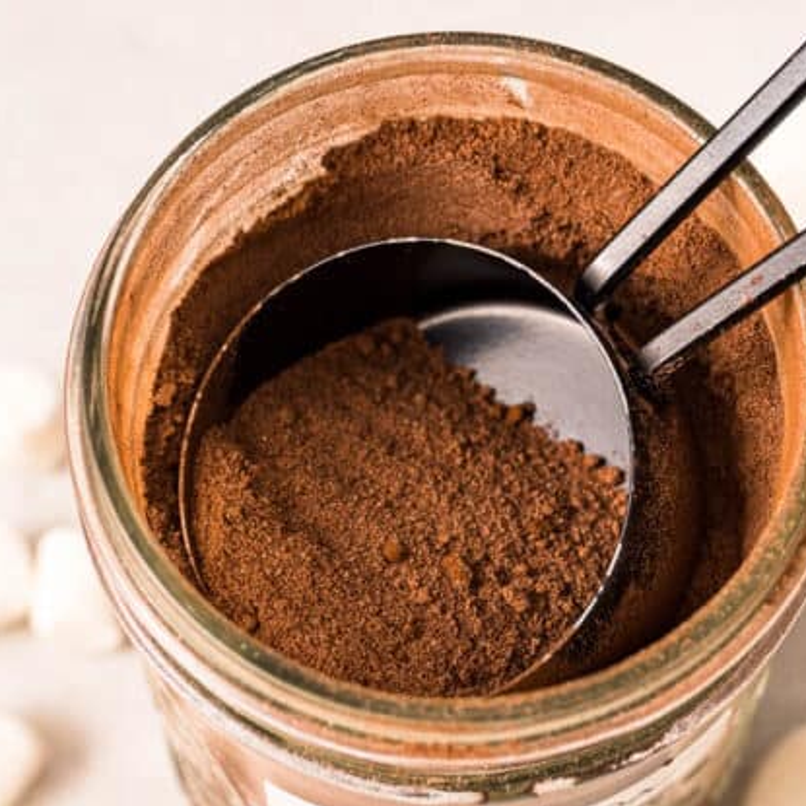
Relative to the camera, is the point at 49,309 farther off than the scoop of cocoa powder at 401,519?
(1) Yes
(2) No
1
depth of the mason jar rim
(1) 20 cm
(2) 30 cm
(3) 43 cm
2
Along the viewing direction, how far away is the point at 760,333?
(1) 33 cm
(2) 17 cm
1
